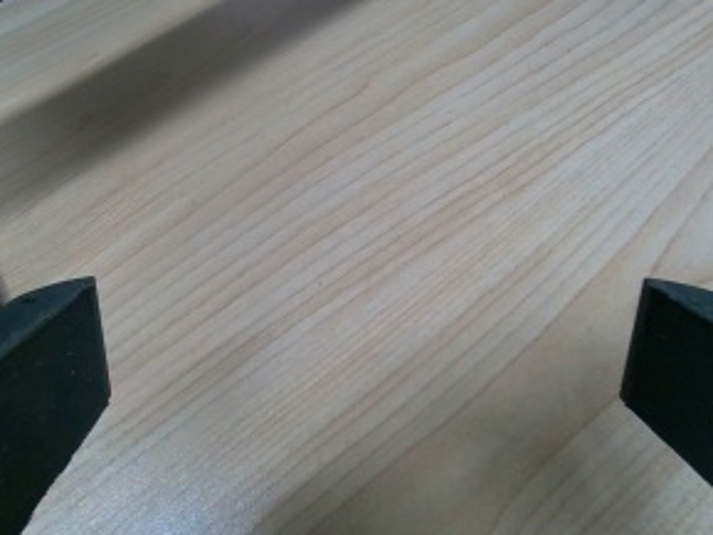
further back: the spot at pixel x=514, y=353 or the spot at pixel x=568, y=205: The spot at pixel x=568, y=205
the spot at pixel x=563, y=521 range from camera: 116mm
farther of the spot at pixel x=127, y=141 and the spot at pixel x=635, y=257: The spot at pixel x=127, y=141
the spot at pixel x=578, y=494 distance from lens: 119mm
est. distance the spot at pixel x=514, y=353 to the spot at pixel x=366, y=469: 48mm
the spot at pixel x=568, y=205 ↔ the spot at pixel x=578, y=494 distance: 87mm
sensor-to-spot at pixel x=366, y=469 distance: 129mm
